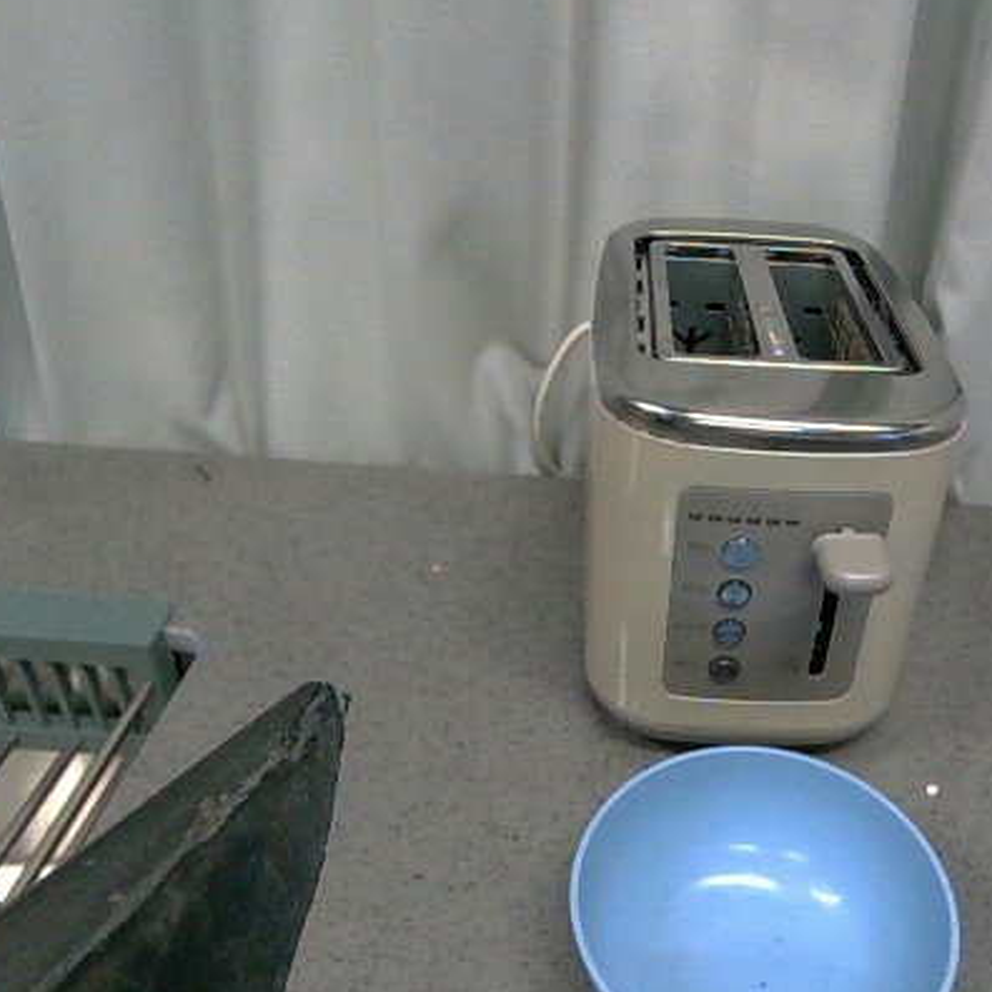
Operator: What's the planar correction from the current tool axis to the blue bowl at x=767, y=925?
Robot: 0.038 meters to the right, then 0.268 meters down
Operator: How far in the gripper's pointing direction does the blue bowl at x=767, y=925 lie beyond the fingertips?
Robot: 0.189 meters
